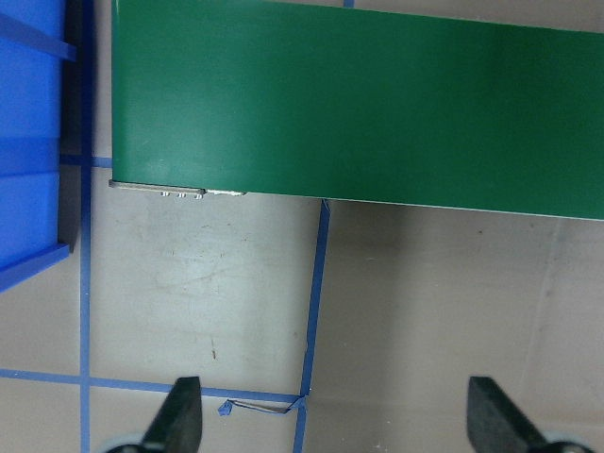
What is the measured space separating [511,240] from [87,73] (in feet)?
1.476

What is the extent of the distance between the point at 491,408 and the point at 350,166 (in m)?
0.261

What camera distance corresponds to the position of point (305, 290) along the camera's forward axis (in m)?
0.460

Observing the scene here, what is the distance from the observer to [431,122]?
14.21 inches

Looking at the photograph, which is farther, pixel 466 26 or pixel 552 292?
pixel 552 292

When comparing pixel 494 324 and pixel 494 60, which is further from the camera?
pixel 494 324

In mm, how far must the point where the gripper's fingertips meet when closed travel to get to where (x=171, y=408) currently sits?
63

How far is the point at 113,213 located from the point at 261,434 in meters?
0.290

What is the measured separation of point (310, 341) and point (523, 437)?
370 mm

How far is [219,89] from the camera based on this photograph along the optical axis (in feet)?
1.162

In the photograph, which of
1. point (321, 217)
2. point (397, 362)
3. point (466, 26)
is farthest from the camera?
point (397, 362)

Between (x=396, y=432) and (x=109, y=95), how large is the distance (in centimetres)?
46.7

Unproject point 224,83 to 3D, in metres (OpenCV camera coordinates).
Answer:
(-0.065, -0.117, 0.353)

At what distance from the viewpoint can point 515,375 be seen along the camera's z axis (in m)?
0.482

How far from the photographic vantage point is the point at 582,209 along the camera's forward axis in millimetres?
373

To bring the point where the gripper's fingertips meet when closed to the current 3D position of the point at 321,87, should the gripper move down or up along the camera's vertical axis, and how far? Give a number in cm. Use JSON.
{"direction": "up", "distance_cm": 17.2}

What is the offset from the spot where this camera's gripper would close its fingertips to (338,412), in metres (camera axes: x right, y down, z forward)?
(0.025, 0.148, 0.328)

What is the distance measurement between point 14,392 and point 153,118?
354 mm

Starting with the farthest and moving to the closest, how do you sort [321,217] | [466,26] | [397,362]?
[397,362], [321,217], [466,26]

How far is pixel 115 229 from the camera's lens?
44.5 cm

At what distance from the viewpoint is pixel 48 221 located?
0.417 meters

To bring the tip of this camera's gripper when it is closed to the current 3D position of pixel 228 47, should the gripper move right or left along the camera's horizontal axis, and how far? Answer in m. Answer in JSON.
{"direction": "left", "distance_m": 0.073}

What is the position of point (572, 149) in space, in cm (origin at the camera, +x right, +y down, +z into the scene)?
(22.4, -6.6, 36.5)

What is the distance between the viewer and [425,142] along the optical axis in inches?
14.31

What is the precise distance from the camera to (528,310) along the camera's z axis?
0.467 meters

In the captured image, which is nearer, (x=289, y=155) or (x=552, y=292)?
(x=289, y=155)

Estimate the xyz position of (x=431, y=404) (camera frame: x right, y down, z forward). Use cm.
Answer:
(14.2, 19.6, 48.8)
